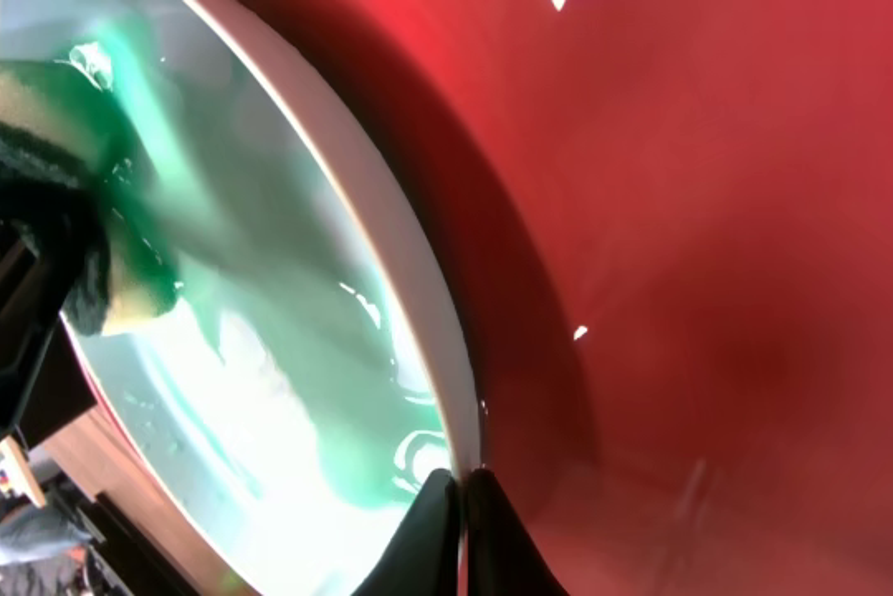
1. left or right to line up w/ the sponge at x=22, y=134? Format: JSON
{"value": "left"}
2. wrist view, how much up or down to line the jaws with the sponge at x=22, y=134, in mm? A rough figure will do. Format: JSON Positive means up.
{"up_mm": 52}
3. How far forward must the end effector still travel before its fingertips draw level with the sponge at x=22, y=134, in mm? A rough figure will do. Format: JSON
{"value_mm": 67}
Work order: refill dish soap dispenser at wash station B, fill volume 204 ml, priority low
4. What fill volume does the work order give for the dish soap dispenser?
The fill volume is 204 ml.
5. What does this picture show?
It shows a close view of a white dish with green liquid and a green and pale yellow sponge-like object in it, beside a glossy red surface.
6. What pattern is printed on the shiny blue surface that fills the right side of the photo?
The shiny surface on the right is red, not blue, and it has no printed pattern.
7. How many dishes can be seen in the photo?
There is one dish.
